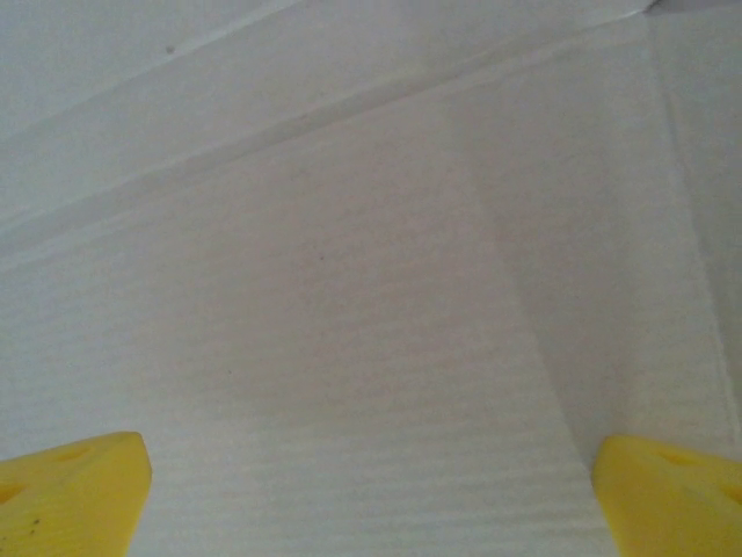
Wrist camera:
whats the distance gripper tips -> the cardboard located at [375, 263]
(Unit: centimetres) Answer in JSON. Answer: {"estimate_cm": 4.3}
